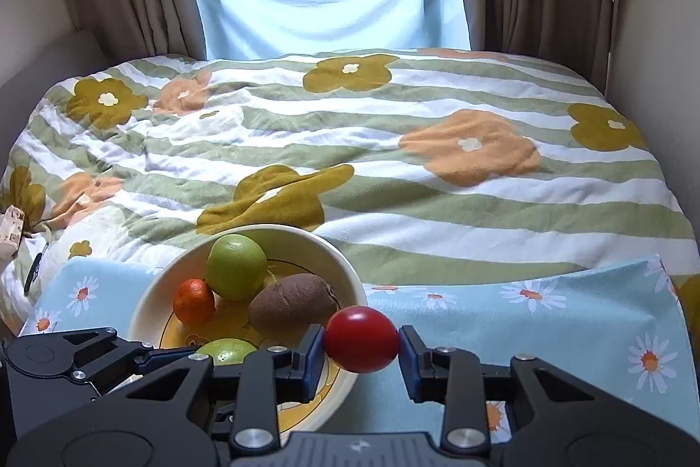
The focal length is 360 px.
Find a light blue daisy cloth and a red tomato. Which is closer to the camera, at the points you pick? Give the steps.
Light blue daisy cloth: at (572, 318), depth ≈ 25.2 cm
Red tomato: at (362, 346), depth ≈ 13.0 cm
Compare the depths: 13.0 < 25.2
Closer to the camera: red tomato
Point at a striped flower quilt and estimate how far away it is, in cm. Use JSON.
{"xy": [403, 144], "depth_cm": 72.3}
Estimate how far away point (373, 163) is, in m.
0.67
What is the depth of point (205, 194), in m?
0.71
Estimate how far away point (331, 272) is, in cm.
27.9
